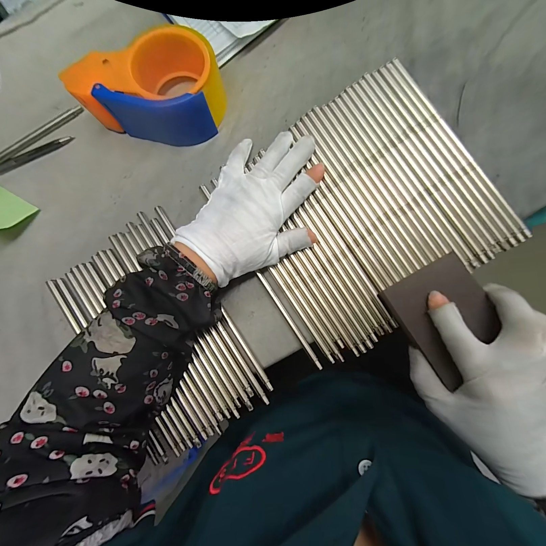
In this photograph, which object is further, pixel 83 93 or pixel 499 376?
pixel 83 93

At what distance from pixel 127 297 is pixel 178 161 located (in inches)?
6.68

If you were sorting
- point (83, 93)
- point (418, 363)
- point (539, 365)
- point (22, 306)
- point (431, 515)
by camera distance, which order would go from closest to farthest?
point (431, 515), point (539, 365), point (418, 363), point (83, 93), point (22, 306)

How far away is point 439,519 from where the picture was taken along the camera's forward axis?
14.1cm

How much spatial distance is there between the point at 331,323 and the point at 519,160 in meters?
0.250

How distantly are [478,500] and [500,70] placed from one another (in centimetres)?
38.0

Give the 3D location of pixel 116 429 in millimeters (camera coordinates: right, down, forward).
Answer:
(-117, 117, 190)

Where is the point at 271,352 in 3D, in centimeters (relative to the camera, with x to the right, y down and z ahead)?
(-0.1, 8.2, 26.2)

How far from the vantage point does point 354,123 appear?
0.881ft

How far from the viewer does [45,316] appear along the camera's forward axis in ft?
0.939

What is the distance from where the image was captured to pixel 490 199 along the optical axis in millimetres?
251

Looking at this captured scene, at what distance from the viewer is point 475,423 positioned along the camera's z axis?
0.187 metres

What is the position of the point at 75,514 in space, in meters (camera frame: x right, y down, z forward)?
(-0.112, 0.136, 0.144)

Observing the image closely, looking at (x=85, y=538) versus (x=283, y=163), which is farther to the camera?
(x=283, y=163)

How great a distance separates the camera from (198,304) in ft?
0.667

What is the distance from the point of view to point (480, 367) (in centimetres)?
18.1

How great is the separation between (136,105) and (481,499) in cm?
40.4

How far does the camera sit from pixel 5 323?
28.7 cm

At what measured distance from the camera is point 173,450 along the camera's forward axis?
0.258m

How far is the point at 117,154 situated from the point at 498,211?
1.350ft

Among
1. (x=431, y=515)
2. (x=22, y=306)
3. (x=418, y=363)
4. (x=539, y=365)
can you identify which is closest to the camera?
(x=431, y=515)

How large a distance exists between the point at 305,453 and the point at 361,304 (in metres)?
0.136
